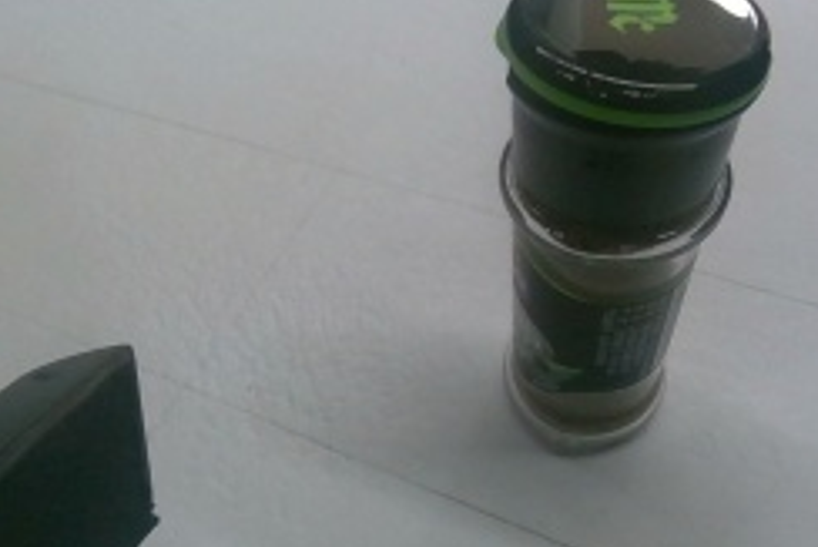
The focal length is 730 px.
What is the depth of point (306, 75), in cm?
28.5
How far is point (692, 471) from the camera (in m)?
0.185
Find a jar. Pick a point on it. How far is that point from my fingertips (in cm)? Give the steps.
Where the fingertips would meet: pixel (495, 367), depth ≈ 11.2 cm
Jar: pixel (618, 260), depth ≈ 12.9 cm
Ahead = object depth - fingertip depth = 12.9 - 11.2 = 1.7 cm
Right of the fingertips ≈ 2.3 cm
Down from the fingertips ≈ -1.8 cm
Total distance = √(ahead² + right² + down²) = √(1.7² + 2.3² + (-1.8)²) = 3.4 cm
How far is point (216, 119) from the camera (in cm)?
27.4
